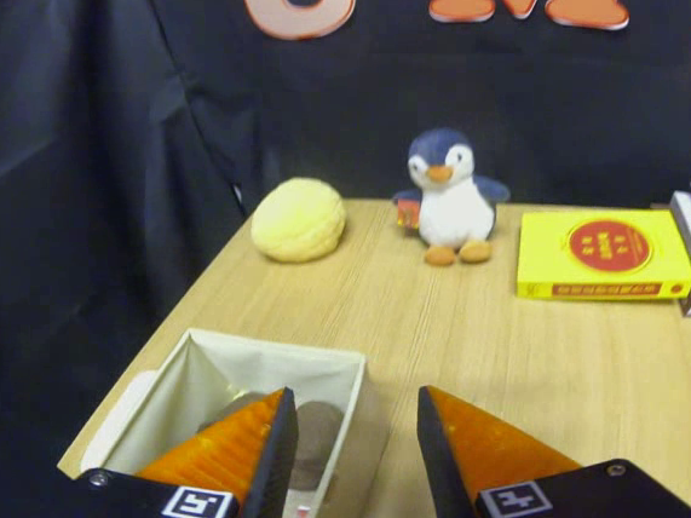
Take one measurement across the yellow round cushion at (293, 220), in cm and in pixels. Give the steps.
Actual size ≈ 16.7 cm
Endpoints: (249, 220), (346, 220)
Size in pixels = 346 - 249 = 97 px
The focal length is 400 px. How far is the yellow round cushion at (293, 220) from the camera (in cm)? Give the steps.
Depth = focal length · actual size / size in pixels = 400 · 16.7 / 97 = 68.9 cm
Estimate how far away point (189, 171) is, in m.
1.07
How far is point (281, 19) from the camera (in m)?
0.77
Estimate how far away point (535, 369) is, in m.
0.43
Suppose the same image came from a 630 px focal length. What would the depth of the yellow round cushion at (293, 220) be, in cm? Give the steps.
Depth = focal length · actual size / size in pixels = 630 · 16.7 / 97 = 108.5 cm
